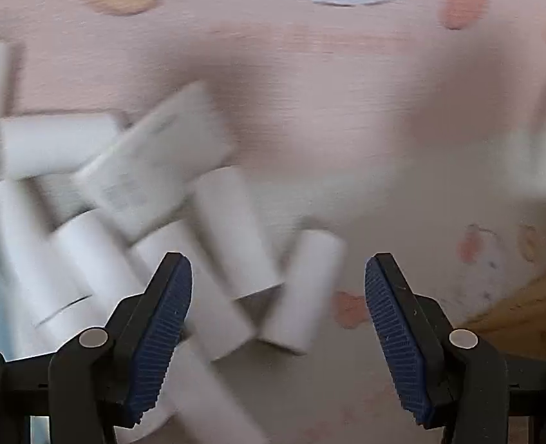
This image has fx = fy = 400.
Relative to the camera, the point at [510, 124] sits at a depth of 19in.
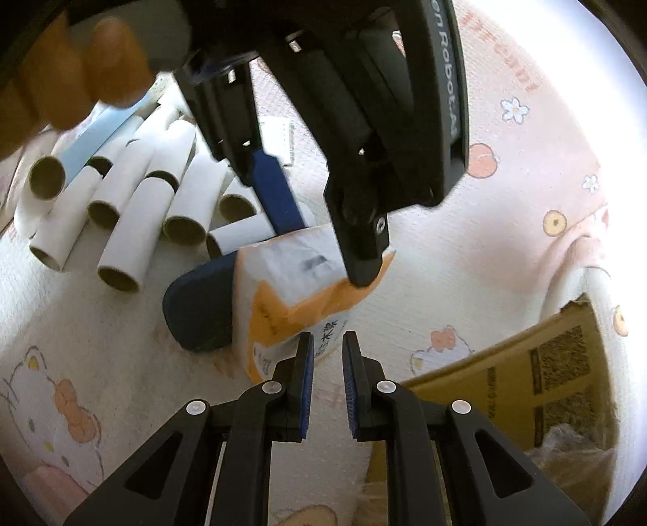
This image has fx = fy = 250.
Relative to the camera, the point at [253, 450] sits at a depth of 2in.
